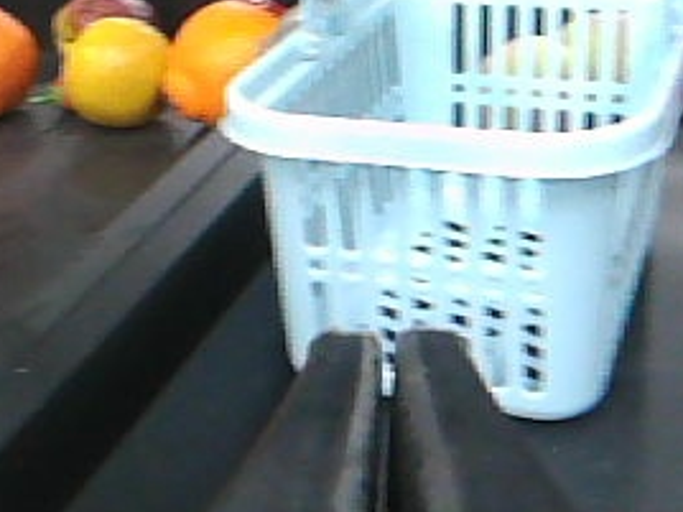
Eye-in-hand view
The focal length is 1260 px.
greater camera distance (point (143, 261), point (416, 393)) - Point (143, 261)
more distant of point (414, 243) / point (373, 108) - Point (373, 108)
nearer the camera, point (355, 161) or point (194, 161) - Point (355, 161)
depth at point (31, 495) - 20.1 inches
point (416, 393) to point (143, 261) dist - 20.3 inches
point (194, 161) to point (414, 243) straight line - 8.1 inches
